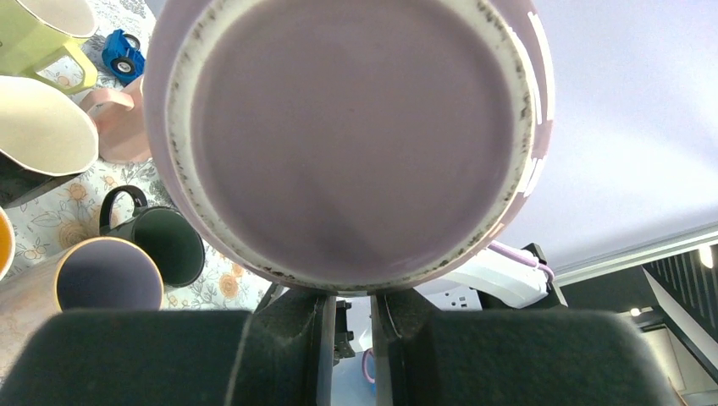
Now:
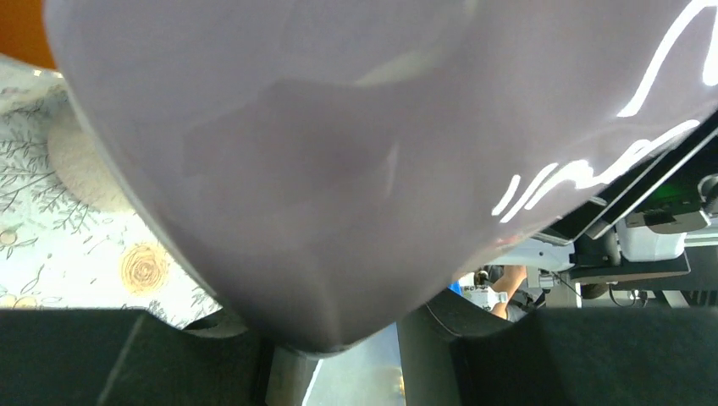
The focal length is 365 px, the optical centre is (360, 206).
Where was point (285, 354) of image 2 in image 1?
on the gripper
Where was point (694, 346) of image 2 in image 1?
on the gripper
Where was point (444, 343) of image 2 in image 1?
on the gripper
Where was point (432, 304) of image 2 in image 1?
on the gripper
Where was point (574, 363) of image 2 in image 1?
on the gripper
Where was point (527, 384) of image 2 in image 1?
on the gripper
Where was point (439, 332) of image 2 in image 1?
on the gripper
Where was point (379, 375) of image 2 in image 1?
out of view
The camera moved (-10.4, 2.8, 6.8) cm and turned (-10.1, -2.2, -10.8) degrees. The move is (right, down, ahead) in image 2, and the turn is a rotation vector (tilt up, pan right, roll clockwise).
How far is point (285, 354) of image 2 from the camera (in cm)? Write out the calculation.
Same point in image 1: it moves with the camera, so can't triangulate
Depth ~ 8.2 cm
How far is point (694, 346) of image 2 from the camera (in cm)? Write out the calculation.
Same point in image 1: it moves with the camera, so can't triangulate
Depth ~ 3.2 cm
